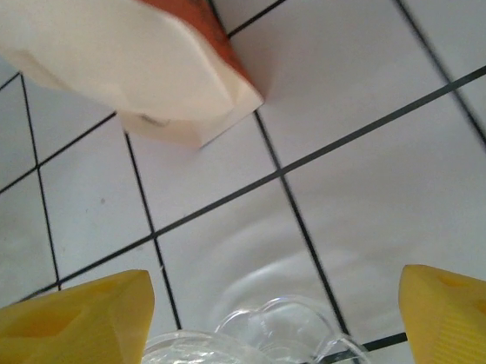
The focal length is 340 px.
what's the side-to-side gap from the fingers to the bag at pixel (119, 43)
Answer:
Left 6.9 cm.
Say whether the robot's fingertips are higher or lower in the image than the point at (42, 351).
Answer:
Higher.
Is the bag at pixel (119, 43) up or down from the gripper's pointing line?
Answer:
Up.
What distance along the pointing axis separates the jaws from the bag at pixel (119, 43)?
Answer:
9.4 cm.
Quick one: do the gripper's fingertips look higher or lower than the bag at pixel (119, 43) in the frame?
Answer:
Lower.
